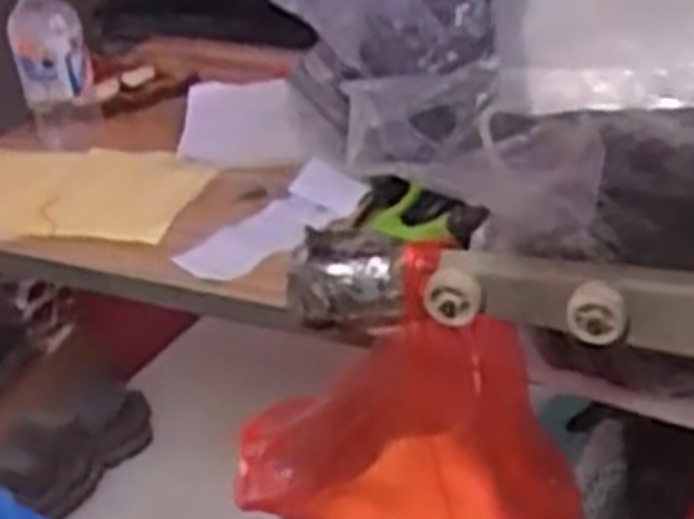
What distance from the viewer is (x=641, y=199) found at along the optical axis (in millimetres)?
1018

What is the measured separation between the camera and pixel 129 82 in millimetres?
1555

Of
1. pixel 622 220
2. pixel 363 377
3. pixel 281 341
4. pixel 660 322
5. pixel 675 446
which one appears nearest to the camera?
pixel 660 322

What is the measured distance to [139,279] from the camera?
1.248 metres

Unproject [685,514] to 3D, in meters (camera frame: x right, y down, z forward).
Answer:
(0.381, 0.287, 1.316)

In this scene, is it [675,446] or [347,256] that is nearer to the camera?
[347,256]

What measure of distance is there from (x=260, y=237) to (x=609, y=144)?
0.384 m

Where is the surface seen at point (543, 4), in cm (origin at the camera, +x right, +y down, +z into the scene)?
(9.8, -12.6, 60.5)

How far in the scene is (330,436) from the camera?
1.121 meters

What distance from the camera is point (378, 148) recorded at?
1084 mm

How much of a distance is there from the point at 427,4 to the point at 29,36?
1.458ft

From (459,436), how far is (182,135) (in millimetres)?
614

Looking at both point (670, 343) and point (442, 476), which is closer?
point (670, 343)

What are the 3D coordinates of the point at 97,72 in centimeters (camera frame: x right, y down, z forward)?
(-29.9, -22.3, 151.5)

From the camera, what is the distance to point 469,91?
112.0 cm

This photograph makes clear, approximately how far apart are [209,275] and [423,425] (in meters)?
0.298

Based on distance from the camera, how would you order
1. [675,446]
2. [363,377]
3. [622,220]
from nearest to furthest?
[622,220] → [363,377] → [675,446]

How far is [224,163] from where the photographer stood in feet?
4.584

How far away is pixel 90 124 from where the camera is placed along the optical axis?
1.459 meters

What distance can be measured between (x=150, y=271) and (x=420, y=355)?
331mm

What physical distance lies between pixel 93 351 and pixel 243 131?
62.4cm

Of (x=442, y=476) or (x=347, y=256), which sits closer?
(x=347, y=256)

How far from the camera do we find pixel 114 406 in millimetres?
1615
